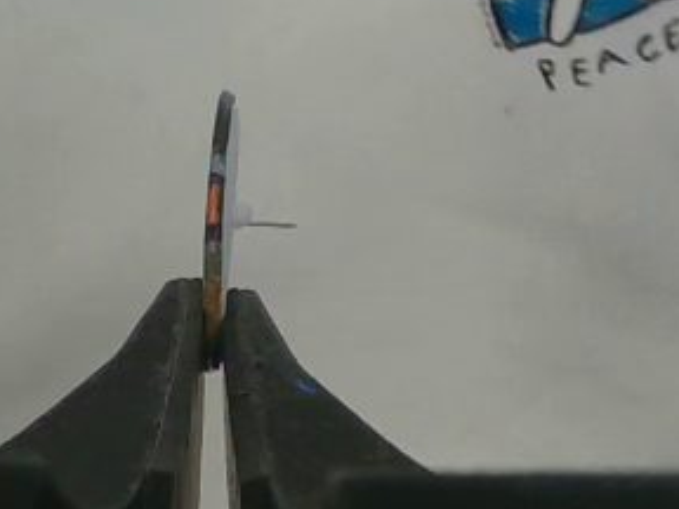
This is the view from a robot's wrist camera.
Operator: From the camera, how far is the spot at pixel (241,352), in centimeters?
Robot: 11.2 centimeters.
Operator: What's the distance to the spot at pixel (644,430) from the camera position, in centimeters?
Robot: 30.4 centimeters.
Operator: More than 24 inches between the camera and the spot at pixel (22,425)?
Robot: No.
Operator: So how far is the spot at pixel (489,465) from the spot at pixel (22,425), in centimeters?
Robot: 14.6 centimeters.
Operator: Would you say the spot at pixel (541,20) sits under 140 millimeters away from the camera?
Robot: No.
